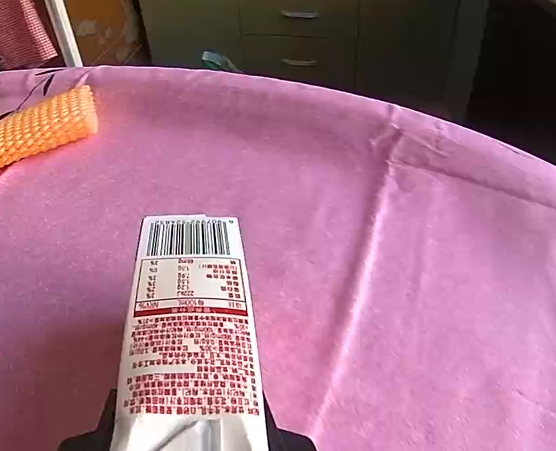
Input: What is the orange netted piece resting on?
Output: The pink cloth
Input: Compared with the pink tablecloth near column 416, row 279, is point column 319, row 200 farther from the camera? Write 1 for yes and 0 for no.
Output: 1
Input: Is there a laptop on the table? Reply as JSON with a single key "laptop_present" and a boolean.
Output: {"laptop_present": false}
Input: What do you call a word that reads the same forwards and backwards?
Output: A palindrome
Input: Distance, the pink tablecloth near column 416, row 279 to point column 336, row 281? Answer in inches. Answer in a sentence.
Output: The distance separating the pink tablecloth near column 416, row 279 and point column 336, row 281 is roughly 1.7 inches.
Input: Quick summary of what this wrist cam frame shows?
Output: A white carton with red print and a barcode is at the gripper, over a table with a pink cloth, with an orange netted foam piece at the left and drawers behind.
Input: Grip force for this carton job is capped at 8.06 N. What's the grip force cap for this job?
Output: The grip force is capped at 8.06 N.
Input: Between point column 336, row 281 and point column 403, row 117, how much farther out is the latter? Answer in inches. Answer in a sentence.
Output: Along the viewing axis, point column 403, row 117 lies beyond point column 336, row 281 by 2.8 inches.
